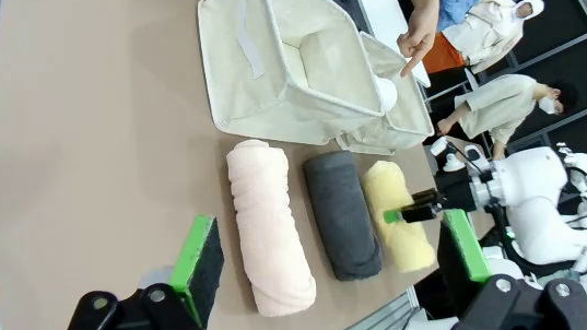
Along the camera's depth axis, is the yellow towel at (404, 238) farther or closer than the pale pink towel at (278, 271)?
Farther.
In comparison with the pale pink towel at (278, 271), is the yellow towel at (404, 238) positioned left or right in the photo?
Right.
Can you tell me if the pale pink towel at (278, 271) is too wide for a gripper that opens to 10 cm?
Nope.
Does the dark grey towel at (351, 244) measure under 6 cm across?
Nope.
